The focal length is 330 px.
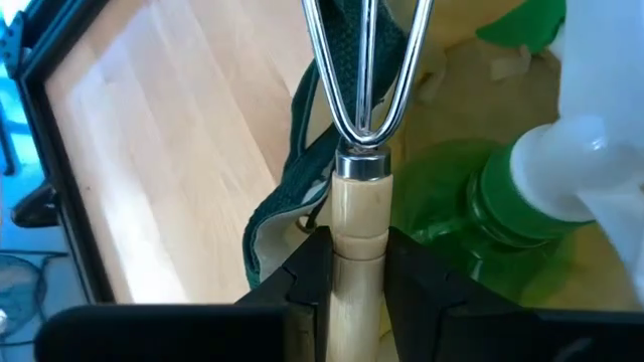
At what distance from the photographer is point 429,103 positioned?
0.215 meters

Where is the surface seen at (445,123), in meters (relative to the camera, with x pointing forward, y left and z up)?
(0.211, -0.078, 0.040)

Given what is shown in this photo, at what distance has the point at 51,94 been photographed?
0.403 m

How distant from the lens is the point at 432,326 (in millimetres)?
67

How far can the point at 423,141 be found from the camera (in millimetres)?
215

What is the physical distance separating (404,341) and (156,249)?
303 mm

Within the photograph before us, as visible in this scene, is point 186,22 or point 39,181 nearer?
point 186,22

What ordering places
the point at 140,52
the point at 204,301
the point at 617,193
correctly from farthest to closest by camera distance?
the point at 140,52 → the point at 204,301 → the point at 617,193

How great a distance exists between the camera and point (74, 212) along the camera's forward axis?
363 millimetres

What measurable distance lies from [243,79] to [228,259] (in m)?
0.157

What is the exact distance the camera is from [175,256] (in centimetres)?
31.1

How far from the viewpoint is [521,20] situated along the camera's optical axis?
0.625ft

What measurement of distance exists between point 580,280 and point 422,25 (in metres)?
0.183

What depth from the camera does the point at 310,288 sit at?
0.066 meters

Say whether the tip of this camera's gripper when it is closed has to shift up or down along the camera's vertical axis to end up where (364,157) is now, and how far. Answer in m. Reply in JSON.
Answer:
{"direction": "up", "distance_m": 0.026}

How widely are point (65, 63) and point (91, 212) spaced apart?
0.187 m

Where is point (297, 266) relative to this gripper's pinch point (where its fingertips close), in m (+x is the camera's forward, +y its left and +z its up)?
(-0.035, 0.016, 0.000)

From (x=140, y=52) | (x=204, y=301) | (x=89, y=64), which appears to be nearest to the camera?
(x=204, y=301)

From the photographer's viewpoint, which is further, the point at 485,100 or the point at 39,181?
the point at 39,181

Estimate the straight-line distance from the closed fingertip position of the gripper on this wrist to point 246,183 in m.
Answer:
0.186

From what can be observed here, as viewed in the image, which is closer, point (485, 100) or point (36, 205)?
point (485, 100)

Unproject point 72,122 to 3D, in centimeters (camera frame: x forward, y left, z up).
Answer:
(38.3, 30.0, 7.4)

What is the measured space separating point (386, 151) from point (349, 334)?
0.057 m

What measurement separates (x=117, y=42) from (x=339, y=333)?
0.397 meters

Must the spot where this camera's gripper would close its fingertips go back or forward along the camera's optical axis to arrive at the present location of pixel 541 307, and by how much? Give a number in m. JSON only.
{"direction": "forward", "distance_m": 0.077}

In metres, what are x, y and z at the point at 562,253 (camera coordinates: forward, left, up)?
(0.184, -0.136, -0.040)

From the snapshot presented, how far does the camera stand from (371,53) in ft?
0.281
